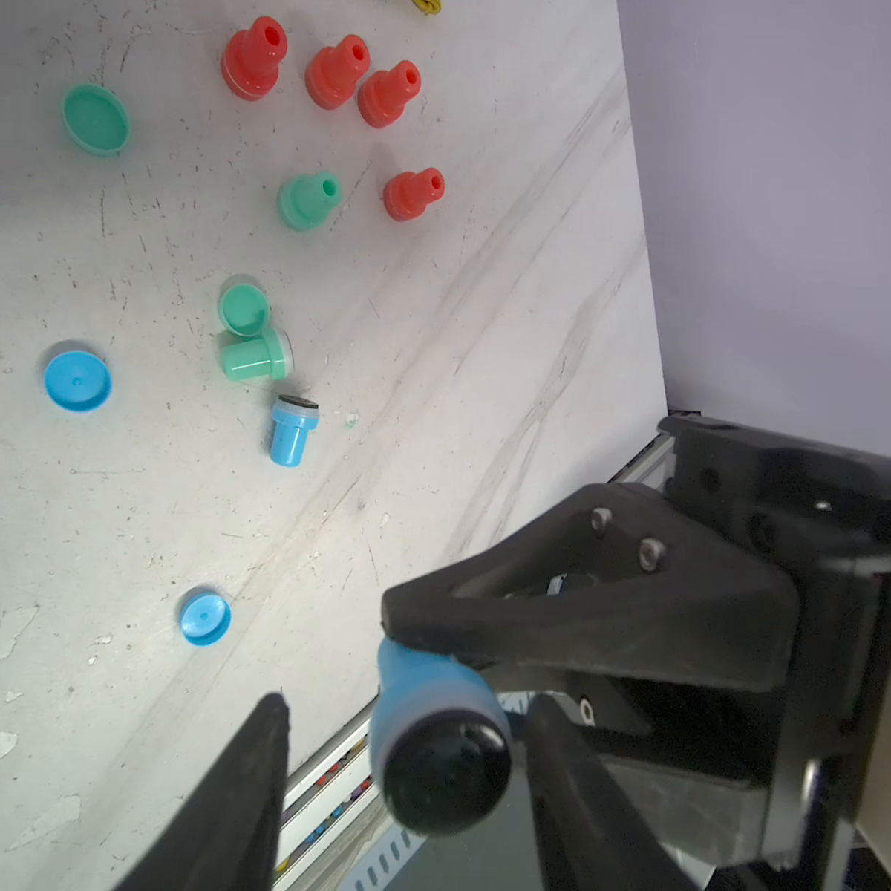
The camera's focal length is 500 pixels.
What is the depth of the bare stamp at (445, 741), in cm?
9.2
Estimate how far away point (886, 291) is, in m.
0.461
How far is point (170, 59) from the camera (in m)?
0.249
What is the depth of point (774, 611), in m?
0.098
